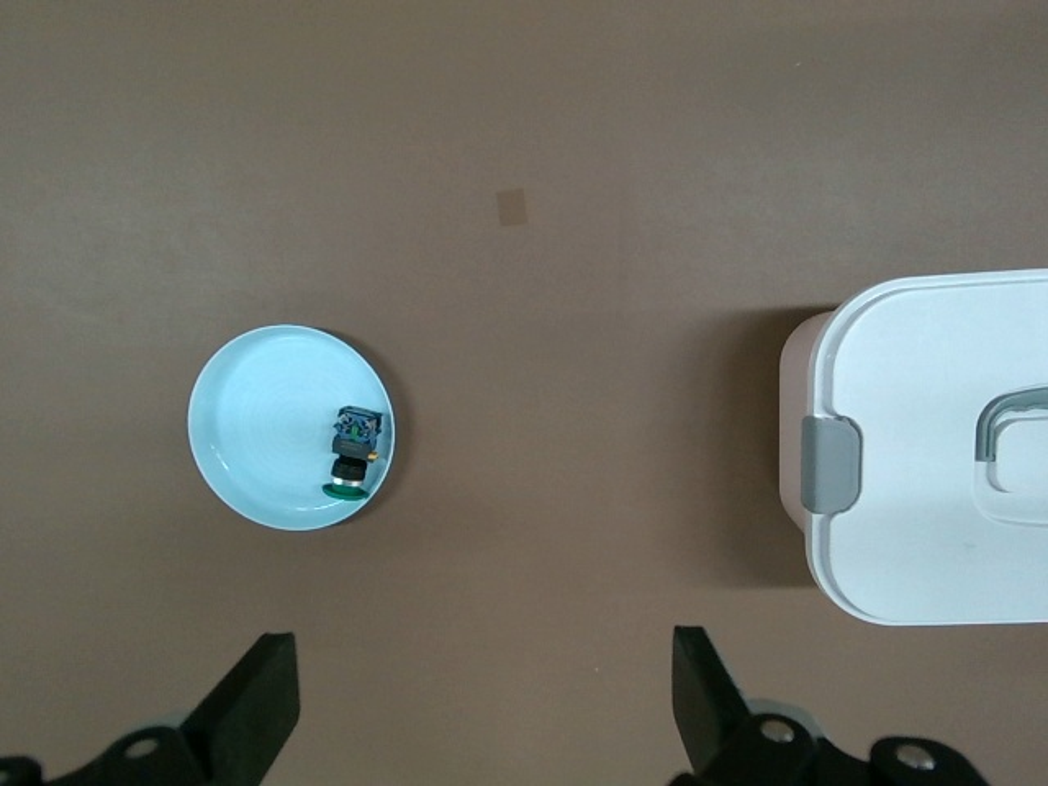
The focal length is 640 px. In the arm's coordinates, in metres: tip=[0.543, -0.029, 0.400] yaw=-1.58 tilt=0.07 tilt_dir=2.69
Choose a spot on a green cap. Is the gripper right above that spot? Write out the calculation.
Green cap: at (349, 451)
Spot straight below the gripper: (532, 399)
Error right in the picture ≈ -0.158 m
Error up in the picture ≈ -0.037 m
Picture right, in the arm's axes = (cos(yaw), sin(yaw)) = (cos(-1.58), sin(-1.58)) = (-0.009, -1.000)
Picture up, in the arm's axes = (-sin(yaw), cos(yaw)) = (1.000, -0.009)
Move = error right * picture right + error up * picture up = -0.158 * (-0.009, -1.000) + (-0.037) * (1.000, -0.009) = (-0.036, 0.158) m
New position = tip + move = (0.543, -0.029) + (-0.036, 0.158) = (0.507, 0.129) m
Distance to move = sqrt((-0.036)^2 + 0.158^2) = 0.162 m
Lined up (within 0.02 m)? 0.162 >= 0.02, so no
